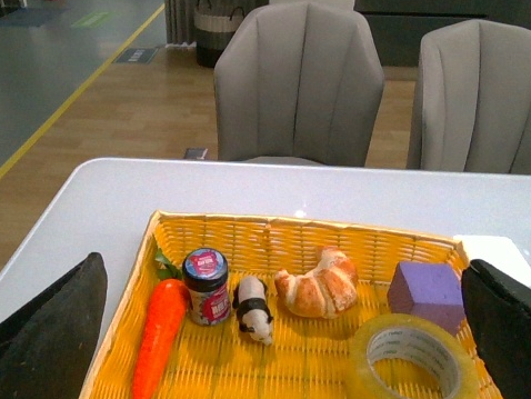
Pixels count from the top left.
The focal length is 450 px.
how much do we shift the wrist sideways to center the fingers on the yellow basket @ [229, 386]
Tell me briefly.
Maybe 0.7 inches left.
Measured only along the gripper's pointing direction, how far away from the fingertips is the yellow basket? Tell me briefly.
Close to 7.7 inches.
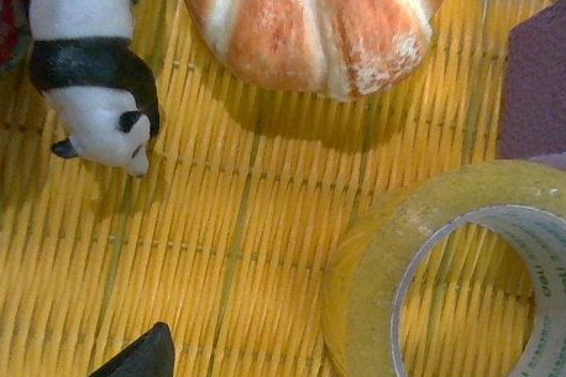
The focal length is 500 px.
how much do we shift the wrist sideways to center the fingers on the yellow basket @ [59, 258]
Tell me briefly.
Maybe 4.3 inches left.
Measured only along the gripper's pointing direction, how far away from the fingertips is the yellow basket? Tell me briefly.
Close to 3.2 inches.
